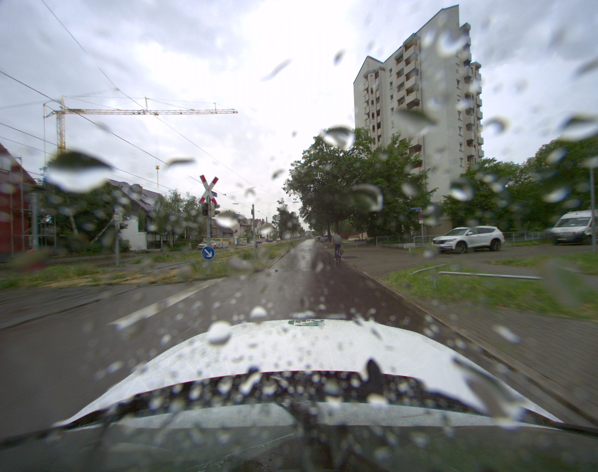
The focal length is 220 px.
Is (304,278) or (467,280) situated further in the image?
(304,278)

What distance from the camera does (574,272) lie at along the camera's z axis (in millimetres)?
6840

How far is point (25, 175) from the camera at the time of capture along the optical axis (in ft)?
60.8

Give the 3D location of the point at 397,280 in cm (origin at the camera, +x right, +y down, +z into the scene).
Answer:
(285, 136, 676)

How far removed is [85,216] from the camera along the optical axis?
74.5 ft

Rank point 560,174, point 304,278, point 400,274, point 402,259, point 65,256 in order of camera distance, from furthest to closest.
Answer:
point 560,174 → point 65,256 → point 402,259 → point 304,278 → point 400,274

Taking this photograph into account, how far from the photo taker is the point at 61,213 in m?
19.7

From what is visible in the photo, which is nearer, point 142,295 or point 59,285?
point 142,295

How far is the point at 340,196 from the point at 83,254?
85.0ft

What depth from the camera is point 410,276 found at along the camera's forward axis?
6.78 meters

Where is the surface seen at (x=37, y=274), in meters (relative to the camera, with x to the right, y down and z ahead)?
(-11.23, 1.67, 9.44)

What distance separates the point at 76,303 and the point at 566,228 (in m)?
28.2

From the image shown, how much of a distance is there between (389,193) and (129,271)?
82.6 feet

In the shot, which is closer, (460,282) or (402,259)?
(460,282)

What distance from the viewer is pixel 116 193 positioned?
77.6 ft

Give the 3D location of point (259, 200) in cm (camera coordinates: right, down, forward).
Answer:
(-200, -154, 1031)

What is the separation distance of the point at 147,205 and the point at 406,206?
3962 centimetres

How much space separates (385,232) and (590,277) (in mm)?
20599

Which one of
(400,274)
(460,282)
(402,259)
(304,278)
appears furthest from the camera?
(402,259)

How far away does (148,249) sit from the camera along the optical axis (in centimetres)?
3576

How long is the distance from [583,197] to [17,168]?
46187 mm

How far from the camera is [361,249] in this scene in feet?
73.4

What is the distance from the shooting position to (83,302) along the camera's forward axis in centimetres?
589
